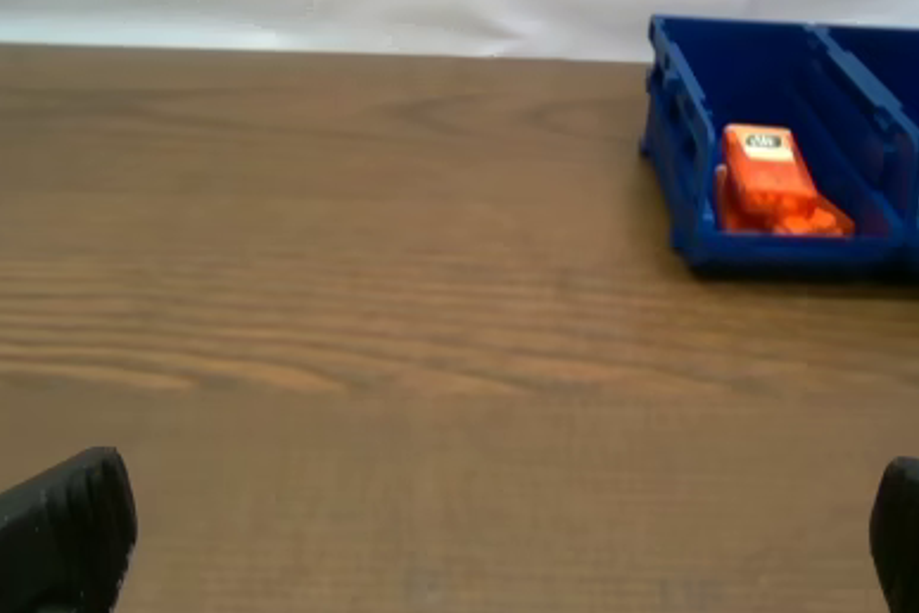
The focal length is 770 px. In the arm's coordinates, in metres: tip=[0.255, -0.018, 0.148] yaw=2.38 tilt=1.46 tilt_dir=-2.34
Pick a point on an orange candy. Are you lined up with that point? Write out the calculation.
Orange candy: pixel (775, 181)
Going straight down, the gripper lands: below the image
Error right in the image: about 0.131 m
Error up in the image: about 0.274 m
Image right, in the arm's axes = (cos(yaw), sin(yaw)) = (cos(2.38), sin(2.38)) = (-0.724, 0.690)
Image up, in the arm's axes = (-sin(yaw), cos(yaw)) = (-0.690, -0.724)
Move = error right * image right + error up * image up = 0.131 * (-0.724, 0.690) + 0.274 * (-0.690, -0.724) = (-0.284, -0.108) m
New position = tip + move = (0.255, -0.018) + (-0.284, -0.108) = (-0.029, -0.126) m
Length of the move = sqrt((-0.284)^2 + (-0.108)^2) = 0.304 m
Lined up (within 0.02 m)? 0.304 >= 0.02, so no
